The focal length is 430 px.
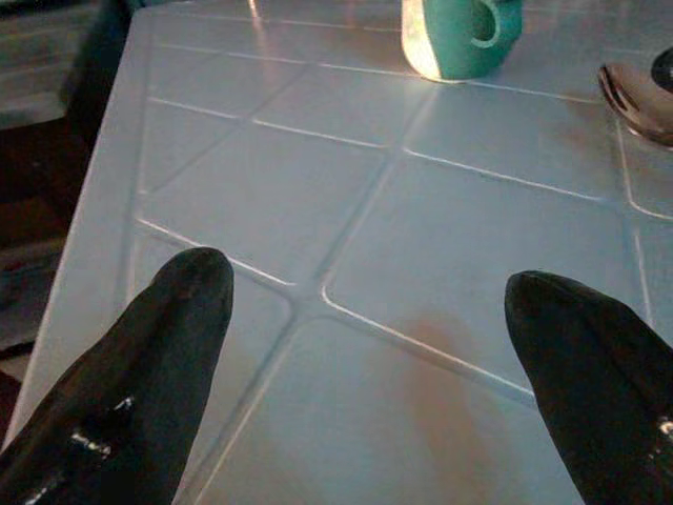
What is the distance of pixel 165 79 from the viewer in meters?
0.35

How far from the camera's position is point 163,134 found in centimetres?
26.9

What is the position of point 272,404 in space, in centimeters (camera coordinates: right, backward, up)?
(-1.9, -12.4, -4.4)

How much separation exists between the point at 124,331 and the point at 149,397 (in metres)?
0.01

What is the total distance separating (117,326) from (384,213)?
13.3cm

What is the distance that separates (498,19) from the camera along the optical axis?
9.05 inches

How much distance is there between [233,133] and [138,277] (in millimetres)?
124

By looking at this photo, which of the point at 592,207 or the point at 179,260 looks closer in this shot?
the point at 179,260

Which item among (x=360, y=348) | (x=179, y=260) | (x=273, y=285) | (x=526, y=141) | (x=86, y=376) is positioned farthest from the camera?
(x=526, y=141)

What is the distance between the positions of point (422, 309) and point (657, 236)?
100 millimetres

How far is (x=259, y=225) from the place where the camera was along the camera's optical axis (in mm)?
187

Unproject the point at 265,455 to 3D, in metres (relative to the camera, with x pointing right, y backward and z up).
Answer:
(-0.019, -0.113, -0.054)

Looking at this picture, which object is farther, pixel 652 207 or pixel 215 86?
pixel 215 86

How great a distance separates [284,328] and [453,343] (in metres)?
0.06

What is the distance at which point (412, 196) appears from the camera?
0.639 feet

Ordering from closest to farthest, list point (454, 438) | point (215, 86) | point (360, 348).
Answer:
1. point (454, 438)
2. point (360, 348)
3. point (215, 86)

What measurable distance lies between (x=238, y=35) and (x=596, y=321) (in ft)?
1.50

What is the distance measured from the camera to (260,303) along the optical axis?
0.503 feet

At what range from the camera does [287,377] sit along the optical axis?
0.427 feet

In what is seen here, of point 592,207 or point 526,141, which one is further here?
point 526,141

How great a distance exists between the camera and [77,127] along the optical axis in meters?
0.35

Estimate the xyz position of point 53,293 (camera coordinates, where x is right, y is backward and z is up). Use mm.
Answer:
(-112, -167, -16)

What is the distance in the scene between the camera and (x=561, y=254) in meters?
0.16
